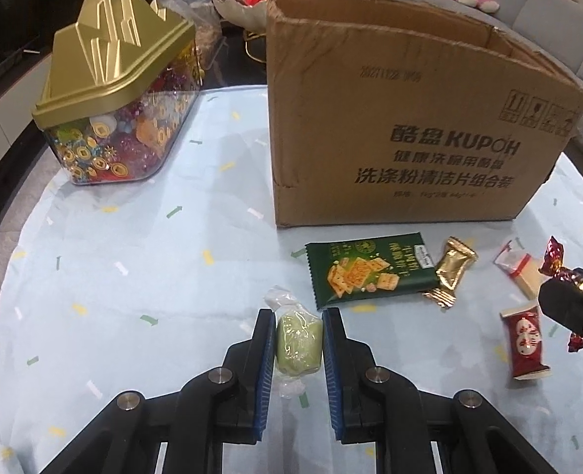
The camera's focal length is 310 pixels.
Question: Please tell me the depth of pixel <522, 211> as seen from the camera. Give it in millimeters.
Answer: 251

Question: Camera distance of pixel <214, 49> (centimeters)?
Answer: 47.6

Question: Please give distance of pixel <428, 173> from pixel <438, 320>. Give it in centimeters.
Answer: 10.1

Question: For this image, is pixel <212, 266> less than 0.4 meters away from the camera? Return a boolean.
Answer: true

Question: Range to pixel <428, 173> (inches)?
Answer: 7.4

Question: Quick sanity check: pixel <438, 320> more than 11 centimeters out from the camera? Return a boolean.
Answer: true

